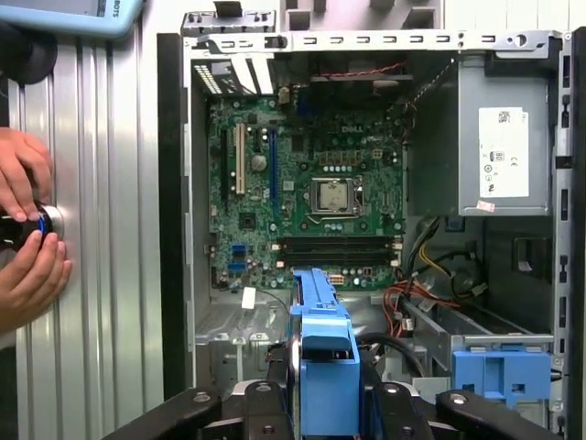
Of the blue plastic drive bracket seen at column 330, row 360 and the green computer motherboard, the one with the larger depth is the green computer motherboard.
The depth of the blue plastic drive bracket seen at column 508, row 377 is 30.7 cm.
